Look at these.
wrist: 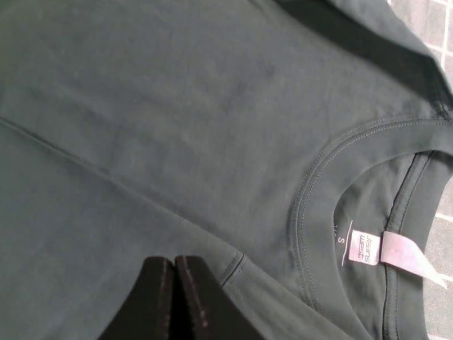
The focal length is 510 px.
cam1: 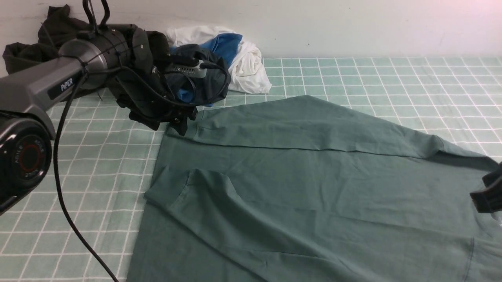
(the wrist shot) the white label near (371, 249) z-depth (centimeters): 34
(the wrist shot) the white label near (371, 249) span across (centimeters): 2
